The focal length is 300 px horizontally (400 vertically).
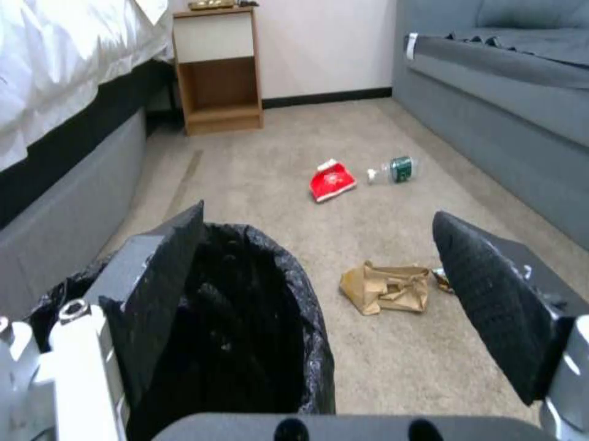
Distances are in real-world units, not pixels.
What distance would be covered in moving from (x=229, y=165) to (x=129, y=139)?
1.194ft

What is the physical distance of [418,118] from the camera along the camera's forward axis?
152.6 centimetres

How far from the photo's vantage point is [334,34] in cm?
175.0

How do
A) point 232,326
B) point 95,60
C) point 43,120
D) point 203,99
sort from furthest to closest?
point 203,99, point 95,60, point 43,120, point 232,326

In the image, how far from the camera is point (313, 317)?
22.8cm

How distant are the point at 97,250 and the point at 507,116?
1216mm

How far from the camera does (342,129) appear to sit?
1485mm

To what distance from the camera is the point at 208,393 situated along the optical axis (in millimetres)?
390

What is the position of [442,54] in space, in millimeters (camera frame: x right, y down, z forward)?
(607, -514, 1236)

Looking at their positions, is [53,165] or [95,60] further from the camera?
[95,60]

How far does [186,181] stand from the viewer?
1.132 metres

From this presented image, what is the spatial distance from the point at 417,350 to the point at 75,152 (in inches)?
34.32

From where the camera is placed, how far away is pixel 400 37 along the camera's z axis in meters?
1.686

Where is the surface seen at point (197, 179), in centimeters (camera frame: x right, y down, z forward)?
(-36.9, -11.7, 113.7)

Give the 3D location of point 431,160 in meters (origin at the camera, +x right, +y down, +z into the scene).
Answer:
(0.525, -0.172, 1.156)

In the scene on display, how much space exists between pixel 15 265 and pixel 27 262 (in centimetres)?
2.7

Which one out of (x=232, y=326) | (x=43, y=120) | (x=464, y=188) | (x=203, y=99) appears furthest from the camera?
(x=203, y=99)

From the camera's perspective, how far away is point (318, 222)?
878mm

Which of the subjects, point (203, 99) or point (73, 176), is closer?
point (73, 176)

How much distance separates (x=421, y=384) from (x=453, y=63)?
40.07 inches

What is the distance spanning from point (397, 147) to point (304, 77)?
2.570 ft

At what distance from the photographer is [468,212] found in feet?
2.880

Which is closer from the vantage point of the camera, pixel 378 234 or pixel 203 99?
pixel 378 234
